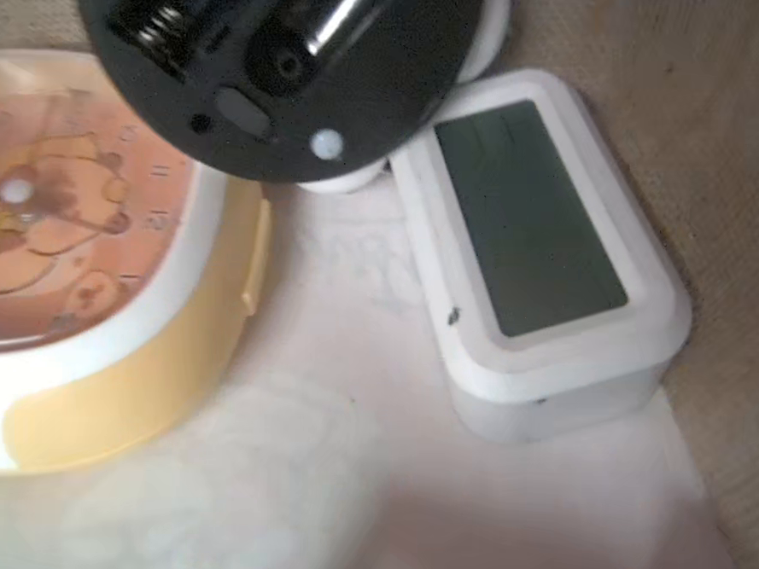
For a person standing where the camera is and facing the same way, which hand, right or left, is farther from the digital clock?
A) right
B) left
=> B) left
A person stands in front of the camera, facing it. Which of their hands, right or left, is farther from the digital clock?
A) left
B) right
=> B) right
